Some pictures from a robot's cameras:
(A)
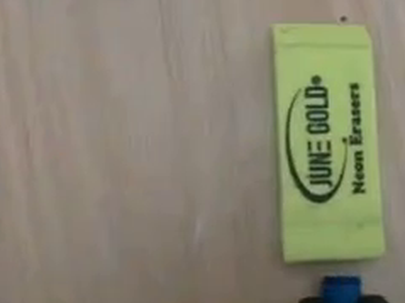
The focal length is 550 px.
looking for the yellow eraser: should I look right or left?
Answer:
Right
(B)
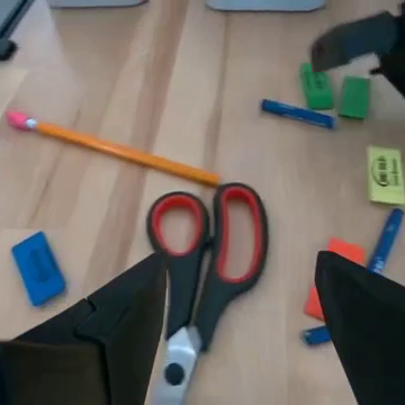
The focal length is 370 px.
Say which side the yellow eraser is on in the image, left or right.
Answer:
Right
